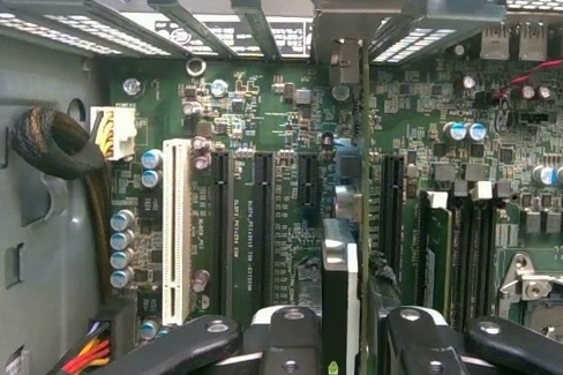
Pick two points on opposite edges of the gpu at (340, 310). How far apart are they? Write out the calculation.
Real size ≈ 1.2 cm
Edges: (321, 311), (358, 310)
Size in pixels = √((358 - 321)² + (311 - 310)²) = 37 px
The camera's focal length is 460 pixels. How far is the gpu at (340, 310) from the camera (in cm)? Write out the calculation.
Depth = focal length · real size / size in pixels = 460 · 1.2 / 37 = 14.9 cm
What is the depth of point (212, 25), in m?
0.144
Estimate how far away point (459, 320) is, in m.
0.225
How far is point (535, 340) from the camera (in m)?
0.096
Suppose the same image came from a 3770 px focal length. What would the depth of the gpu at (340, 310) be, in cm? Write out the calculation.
Depth = focal length · real size / size in pixels = 3770 · 1.2 / 37 = 122.3 cm
